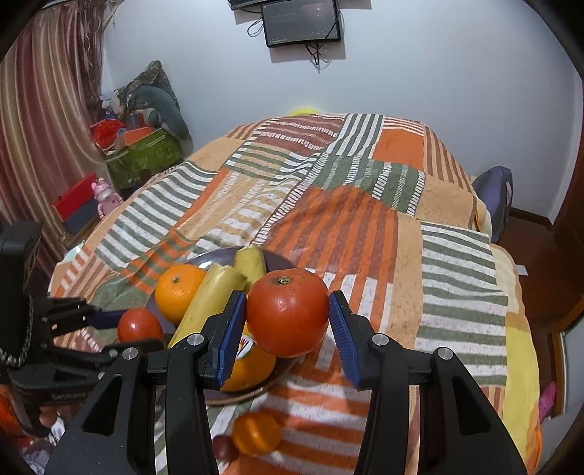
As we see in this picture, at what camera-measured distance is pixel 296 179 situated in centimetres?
38.6

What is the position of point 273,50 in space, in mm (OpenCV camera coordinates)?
(-64, -1059, 915)

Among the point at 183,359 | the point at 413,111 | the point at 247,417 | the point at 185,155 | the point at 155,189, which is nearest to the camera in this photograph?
the point at 183,359

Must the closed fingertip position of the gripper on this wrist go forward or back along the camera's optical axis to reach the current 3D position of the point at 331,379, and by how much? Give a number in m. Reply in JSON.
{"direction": "forward", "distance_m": 0.035}

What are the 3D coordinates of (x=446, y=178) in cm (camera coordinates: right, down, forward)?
(32.6, -12.8, 35.8)

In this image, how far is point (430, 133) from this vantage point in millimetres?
474

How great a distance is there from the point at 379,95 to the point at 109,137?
176.6 cm

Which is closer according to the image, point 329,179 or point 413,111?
point 329,179

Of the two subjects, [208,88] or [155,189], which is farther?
[208,88]

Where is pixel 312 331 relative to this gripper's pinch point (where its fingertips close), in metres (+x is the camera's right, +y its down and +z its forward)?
(0.012, 0.007, -0.026)

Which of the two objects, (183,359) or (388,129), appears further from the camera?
(388,129)

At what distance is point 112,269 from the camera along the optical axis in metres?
0.316

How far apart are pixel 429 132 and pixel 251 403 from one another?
68.6 cm

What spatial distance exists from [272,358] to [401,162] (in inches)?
16.81

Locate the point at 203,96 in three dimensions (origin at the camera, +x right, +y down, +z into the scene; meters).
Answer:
(-0.541, -0.963, 1.200)

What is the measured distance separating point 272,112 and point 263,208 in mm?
1125

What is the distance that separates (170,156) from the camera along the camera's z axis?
140.2 cm

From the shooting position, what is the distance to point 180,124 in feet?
4.262

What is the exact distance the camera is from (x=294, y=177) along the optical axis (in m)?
0.399

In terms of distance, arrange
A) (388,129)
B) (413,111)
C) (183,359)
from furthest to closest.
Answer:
1. (413,111)
2. (388,129)
3. (183,359)

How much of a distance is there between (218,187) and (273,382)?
1.241 feet

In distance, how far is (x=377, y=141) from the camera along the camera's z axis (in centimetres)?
45.8

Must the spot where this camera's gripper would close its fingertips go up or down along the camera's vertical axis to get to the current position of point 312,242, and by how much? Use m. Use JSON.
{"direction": "up", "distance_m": 0.036}

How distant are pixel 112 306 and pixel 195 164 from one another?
1.146ft

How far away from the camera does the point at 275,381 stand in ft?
0.509

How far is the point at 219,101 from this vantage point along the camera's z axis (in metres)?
1.210

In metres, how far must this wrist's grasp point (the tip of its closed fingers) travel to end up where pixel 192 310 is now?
0.093
